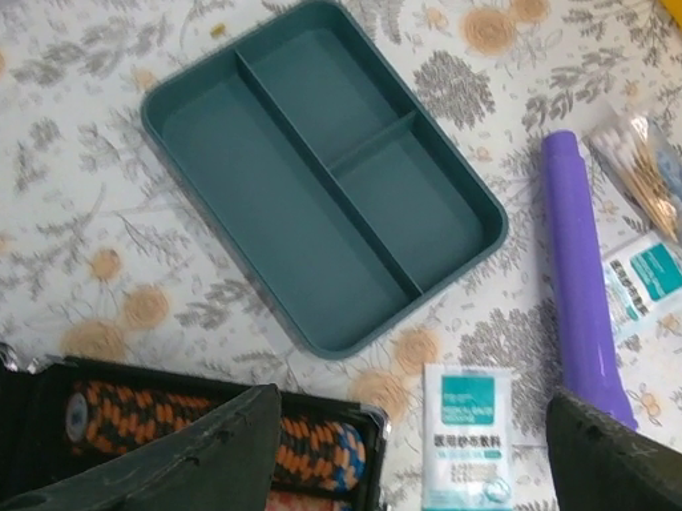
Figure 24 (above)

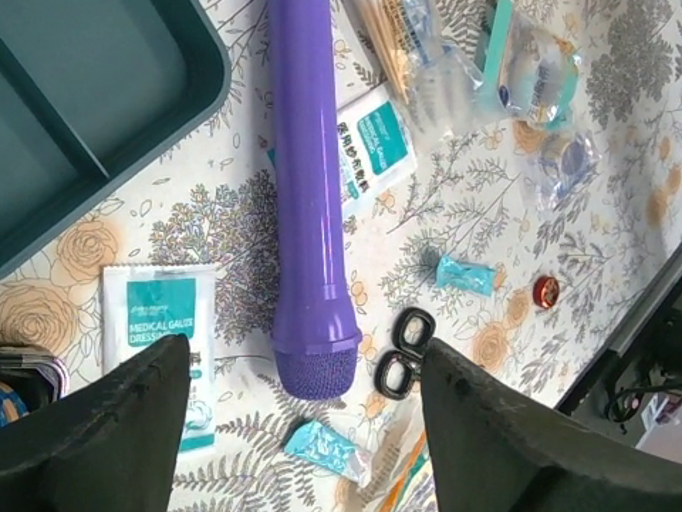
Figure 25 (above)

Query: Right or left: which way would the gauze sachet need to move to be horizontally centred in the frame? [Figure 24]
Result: left
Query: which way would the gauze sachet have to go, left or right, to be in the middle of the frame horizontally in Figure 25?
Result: right
